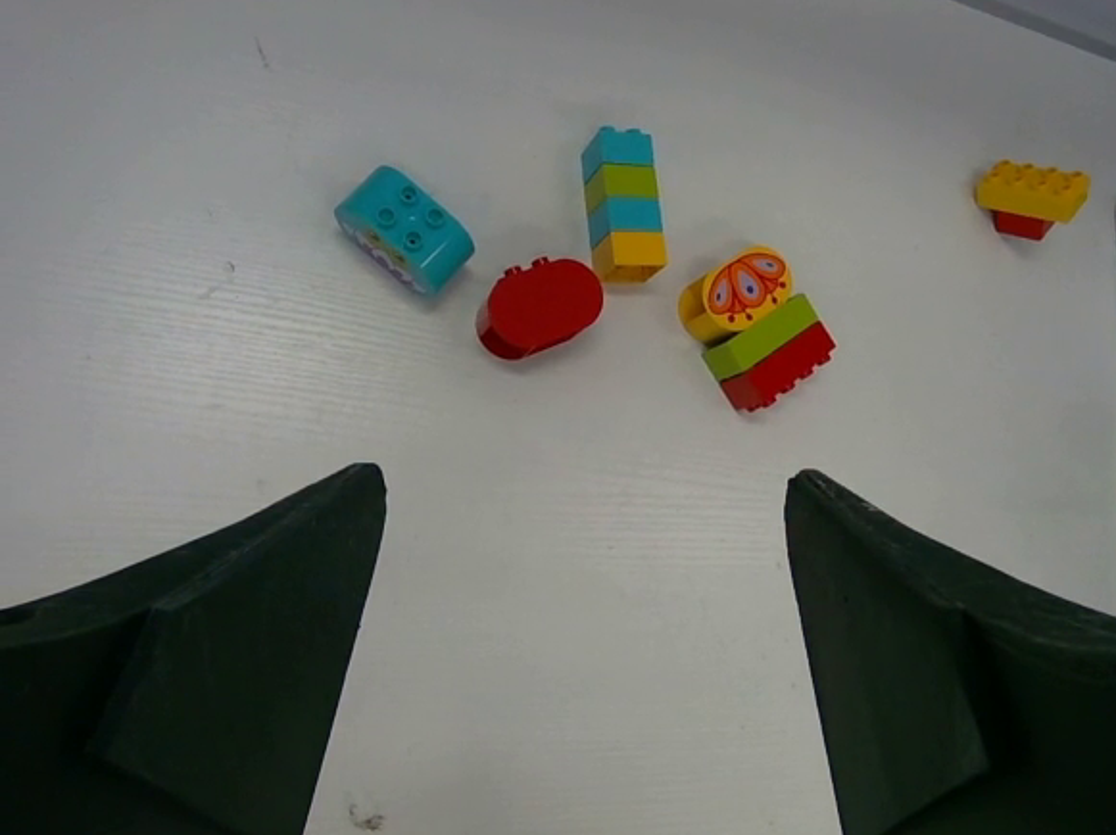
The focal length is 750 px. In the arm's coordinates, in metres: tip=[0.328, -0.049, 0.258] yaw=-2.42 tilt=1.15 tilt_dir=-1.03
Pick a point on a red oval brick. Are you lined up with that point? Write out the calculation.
Red oval brick: at (542, 308)
Where the gripper would land if lowered vertically: (412, 536)
Gap right in the image ≈ 0.052 m
Gap up in the image ≈ 0.112 m
Image right, in the arm's axes = (cos(yaw), sin(yaw)) = (cos(-2.42), sin(-2.42)) = (-0.751, -0.661)
Image up, in the arm's axes = (-sin(yaw), cos(yaw)) = (0.661, -0.751)
Move = gap right * image right + gap up * image up = 0.052 * (-0.751, -0.661) + 0.112 * (0.661, -0.751) = (0.035, -0.118) m
Target = tip + move = (0.328, -0.049) + (0.035, -0.118) = (0.363, -0.167) m
Distance to move = sqrt(0.035^2 + (-0.118)^2) = 0.123 m
Lined up (within 0.02 m)? 0.123 >= 0.02, so no
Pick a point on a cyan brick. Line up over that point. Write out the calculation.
Cyan brick: at (406, 227)
Where the gripper would land if lowered vertically: (412, 536)
Gap right in the image ≈ -0.017 m
Gap up in the image ≈ 0.141 m
Image right, in the arm's axes = (cos(yaw), sin(yaw)) = (cos(-2.42), sin(-2.42)) = (-0.751, -0.661)
Image up, in the arm's axes = (-sin(yaw), cos(yaw)) = (0.661, -0.751)
Move = gap right * image right + gap up * image up = -0.017 * (-0.751, -0.661) + 0.141 * (0.661, -0.751) = (0.106, -0.095) m
Target = tip + move = (0.328, -0.049) + (0.106, -0.095) = (0.434, -0.144) m
Distance to move = sqrt(0.106^2 + (-0.095)^2) = 0.142 m
Already lined up (within 0.02 m)? 0.142 >= 0.02, so no
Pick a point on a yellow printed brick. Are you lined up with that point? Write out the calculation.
Yellow printed brick: at (744, 286)
Where the gripper would land if lowered vertically: (412, 536)
Gap right in the image ≈ 0.169 m
Gap up in the image ≈ 0.140 m
Image right, in the arm's axes = (cos(yaw), sin(yaw)) = (cos(-2.42), sin(-2.42)) = (-0.751, -0.661)
Image up, in the arm's axes = (-sin(yaw), cos(yaw)) = (0.661, -0.751)
Move = gap right * image right + gap up * image up = 0.169 * (-0.751, -0.661) + 0.140 * (0.661, -0.751) = (-0.034, -0.217) m
Target = tip + move = (0.328, -0.049) + (-0.034, -0.217) = (0.294, -0.266) m
Distance to move = sqrt((-0.034)^2 + (-0.217)^2) = 0.220 m
Lined up (within 0.02 m)? 0.220 >= 0.02, so no
